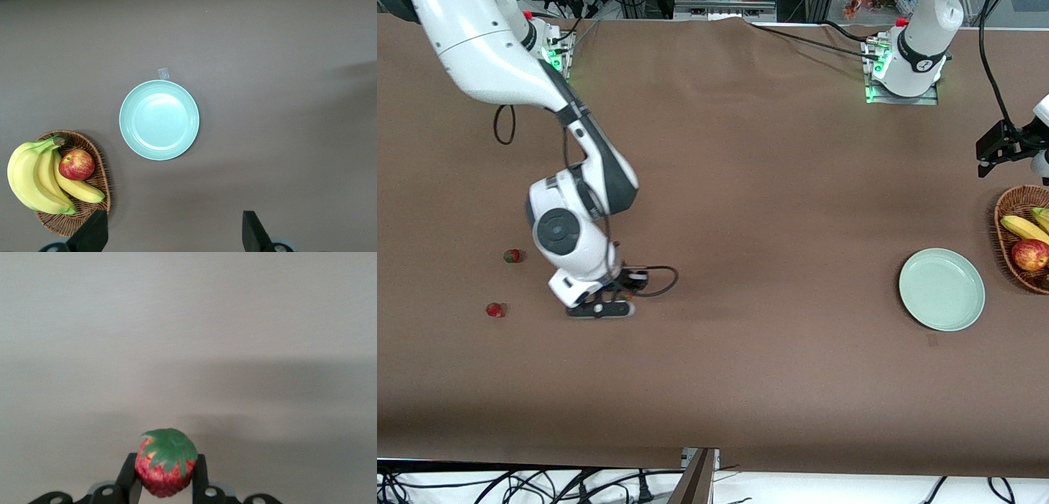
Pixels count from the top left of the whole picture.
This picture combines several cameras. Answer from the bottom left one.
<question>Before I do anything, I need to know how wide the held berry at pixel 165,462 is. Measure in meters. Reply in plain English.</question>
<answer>A grasp on the held berry at pixel 165,462 requires a jaw opening of about 0.029m.</answer>
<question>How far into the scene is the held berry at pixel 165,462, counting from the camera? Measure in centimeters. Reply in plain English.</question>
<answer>The depth of the held berry at pixel 165,462 is 13.1cm.</answer>
